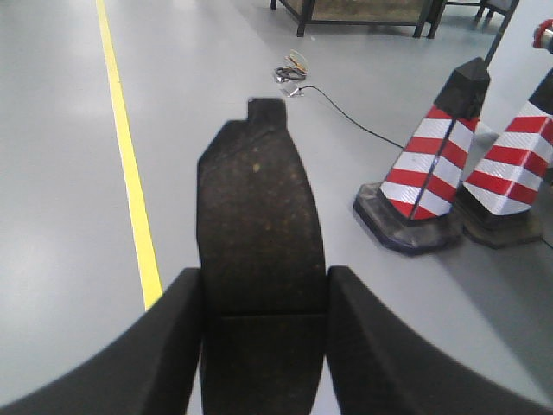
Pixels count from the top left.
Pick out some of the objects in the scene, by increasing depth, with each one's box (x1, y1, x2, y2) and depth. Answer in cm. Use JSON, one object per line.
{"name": "red white striped bollard", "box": [354, 58, 490, 254], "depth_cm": 160.7}
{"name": "red white striped bollard", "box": [456, 70, 553, 248], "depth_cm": 170.9}

